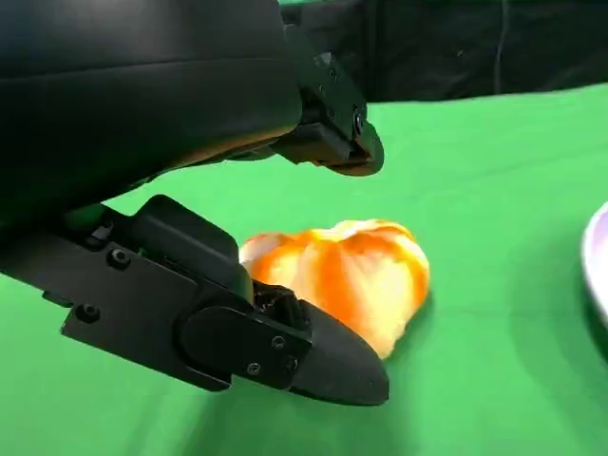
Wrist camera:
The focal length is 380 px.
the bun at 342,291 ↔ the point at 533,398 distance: 9 centimetres
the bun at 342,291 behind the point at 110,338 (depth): 7 centimetres
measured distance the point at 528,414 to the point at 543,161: 24 centimetres
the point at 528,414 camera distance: 15 centimetres
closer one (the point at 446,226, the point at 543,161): the point at 446,226
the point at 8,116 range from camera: 5 centimetres
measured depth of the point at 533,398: 16 centimetres
